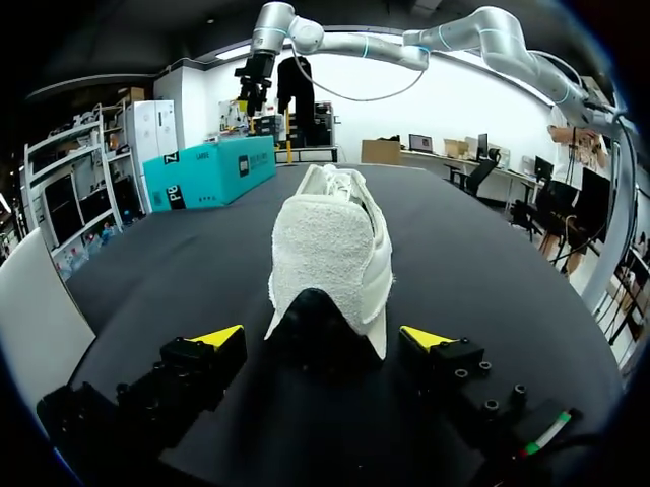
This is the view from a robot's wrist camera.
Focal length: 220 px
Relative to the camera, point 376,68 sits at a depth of 224.1 centimeters.
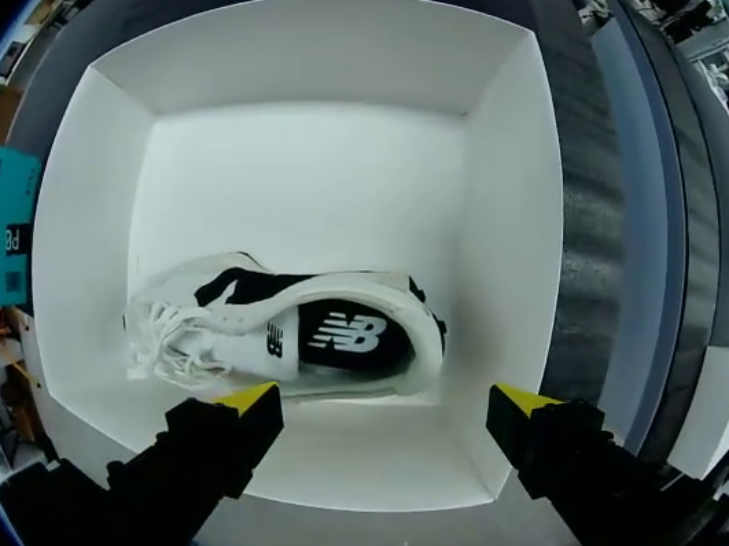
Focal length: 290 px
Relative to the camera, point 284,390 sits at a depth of 17.1 centimeters.
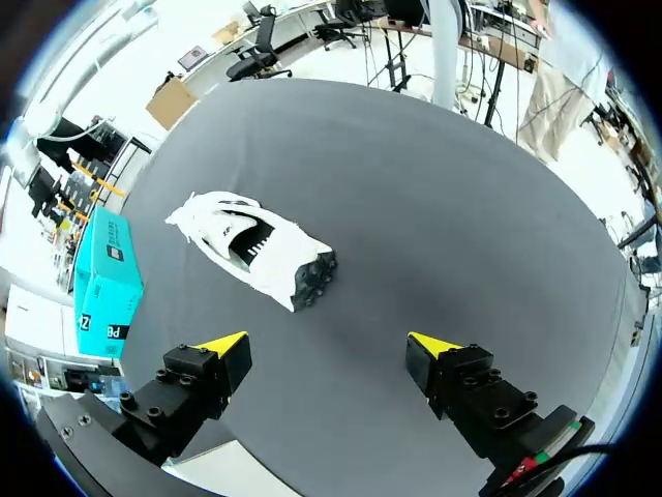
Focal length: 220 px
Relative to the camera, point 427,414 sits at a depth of 18.3 centimeters.
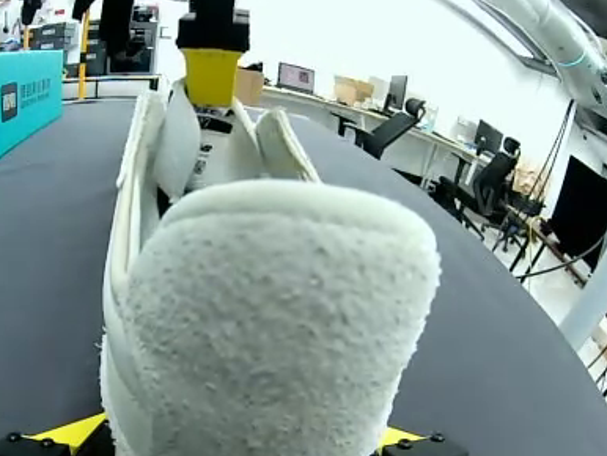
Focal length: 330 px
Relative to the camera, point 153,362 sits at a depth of 5.3 centimeters.
